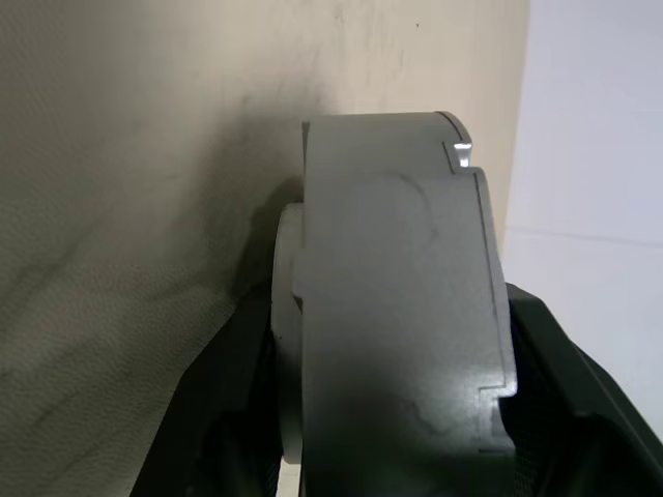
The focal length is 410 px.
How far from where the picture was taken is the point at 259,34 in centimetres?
9.1

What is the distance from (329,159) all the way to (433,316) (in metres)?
0.032

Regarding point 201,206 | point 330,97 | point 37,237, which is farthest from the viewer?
point 330,97

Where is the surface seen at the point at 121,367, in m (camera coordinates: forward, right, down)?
(0.073, -0.037, 0.021)

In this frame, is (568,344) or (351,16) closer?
(568,344)

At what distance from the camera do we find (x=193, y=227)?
81 millimetres

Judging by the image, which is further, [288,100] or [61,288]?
[288,100]

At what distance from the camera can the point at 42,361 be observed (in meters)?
0.063

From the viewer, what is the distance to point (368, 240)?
64 mm

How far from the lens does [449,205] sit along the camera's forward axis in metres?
0.067

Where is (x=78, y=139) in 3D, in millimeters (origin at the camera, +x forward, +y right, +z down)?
(63, -40, -17)

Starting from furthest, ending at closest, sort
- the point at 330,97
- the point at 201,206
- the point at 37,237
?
the point at 330,97 → the point at 201,206 → the point at 37,237

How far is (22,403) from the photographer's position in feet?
0.200

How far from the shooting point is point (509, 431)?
68mm

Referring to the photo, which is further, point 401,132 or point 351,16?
point 351,16

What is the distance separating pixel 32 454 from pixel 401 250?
0.065 m

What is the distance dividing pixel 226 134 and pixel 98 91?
0.026 m

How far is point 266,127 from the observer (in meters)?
0.097

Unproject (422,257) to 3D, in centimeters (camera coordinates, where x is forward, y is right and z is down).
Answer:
(6.3, 1.4, 0.1)

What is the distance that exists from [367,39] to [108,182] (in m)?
0.099

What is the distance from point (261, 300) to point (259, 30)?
0.198ft

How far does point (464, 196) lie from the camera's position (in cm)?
6.7
